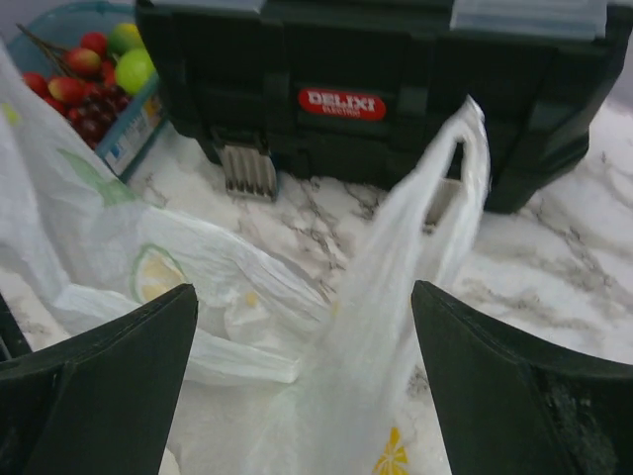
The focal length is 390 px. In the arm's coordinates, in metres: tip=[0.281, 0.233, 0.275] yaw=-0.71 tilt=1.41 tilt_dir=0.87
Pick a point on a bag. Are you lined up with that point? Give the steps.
Bag: at (293, 388)
Spot straight below the gripper: (330, 396)
Gap right in the image ≈ -0.020 m
Gap up in the image ≈ -0.012 m (measured parallel to the ground, though from here the point appears above the landing spot)
Image right, in the arm's axes = (cos(yaw), sin(yaw)) = (cos(-0.71), sin(-0.71)) = (0.758, -0.652)
Image up, in the arm's axes = (-sin(yaw), cos(yaw)) = (0.652, 0.758)
Move = gap right × image right + gap up × image up = -0.020 × (0.758, -0.652) + (-0.012) × (0.652, 0.758) = (-0.023, 0.004) m
Goal = tip + move = (0.281, 0.233) + (-0.023, 0.004) = (0.258, 0.237) m
Length of the move = √((-0.023)² + 0.004²) = 0.023 m
Lined up (within 0.02 m)? 0.023 ≥ 0.02, so no
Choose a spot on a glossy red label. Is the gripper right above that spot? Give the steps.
Glossy red label: at (357, 106)
Spot straight below the gripper: (330, 396)
Gap right in the image ≈ 0.036 m
Gap up in the image ≈ 0.216 m
Image right, in the arm's axes = (cos(yaw), sin(yaw)) = (cos(-0.71), sin(-0.71)) = (0.758, -0.652)
Image up, in the arm's axes = (-sin(yaw), cos(yaw)) = (0.652, 0.758)
Move = gap right × image right + gap up × image up = 0.036 × (0.758, -0.652) + 0.216 × (0.652, 0.758) = (0.168, 0.140) m
Goal = tip + move = (0.281, 0.233) + (0.168, 0.140) = (0.449, 0.373) m
Length of the move = √(0.168² + 0.140²) = 0.219 m
Lined up (within 0.02 m)? 0.219 ≥ 0.02, so no
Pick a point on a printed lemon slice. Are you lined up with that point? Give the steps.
Printed lemon slice: at (156, 272)
Spot straight below the gripper: (330, 396)
Gap right in the image ≈ -0.115 m
Gap up in the image ≈ 0.062 m
Image right, in the arm's axes = (cos(yaw), sin(yaw)) = (cos(-0.71), sin(-0.71)) = (0.758, -0.652)
Image up, in the arm's axes = (-sin(yaw), cos(yaw)) = (0.652, 0.758)
Move = gap right × image right + gap up × image up = -0.115 × (0.758, -0.652) + 0.062 × (0.652, 0.758) = (-0.047, 0.122) m
Goal = tip + move = (0.281, 0.233) + (-0.047, 0.122) = (0.234, 0.355) m
Length of the move = √((-0.047)² + 0.122²) = 0.131 m
Lined up (within 0.02 m)? 0.131 ≥ 0.02, so no
